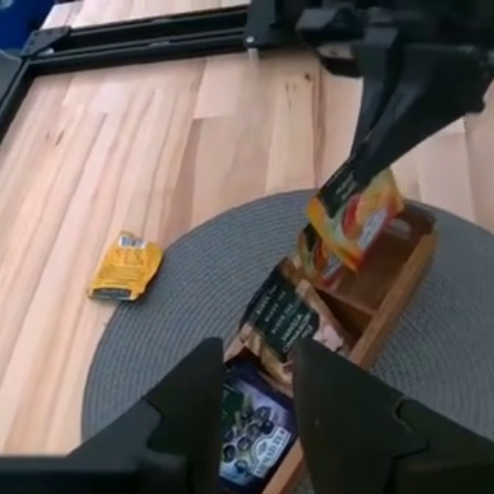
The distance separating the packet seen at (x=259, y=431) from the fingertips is 19.6 cm.
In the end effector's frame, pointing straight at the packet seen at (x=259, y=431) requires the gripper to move down.
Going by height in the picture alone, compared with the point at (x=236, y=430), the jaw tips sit higher.
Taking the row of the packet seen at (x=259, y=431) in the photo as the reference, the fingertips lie above it.
